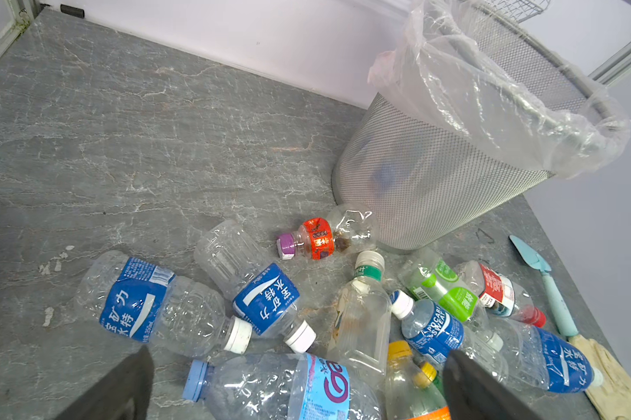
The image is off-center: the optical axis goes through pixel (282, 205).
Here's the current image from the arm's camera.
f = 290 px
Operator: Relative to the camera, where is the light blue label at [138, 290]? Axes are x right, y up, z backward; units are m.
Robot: (-0.141, -0.075, -0.273)
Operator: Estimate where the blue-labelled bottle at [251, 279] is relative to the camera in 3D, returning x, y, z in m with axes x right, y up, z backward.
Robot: (-0.043, -0.079, -0.328)
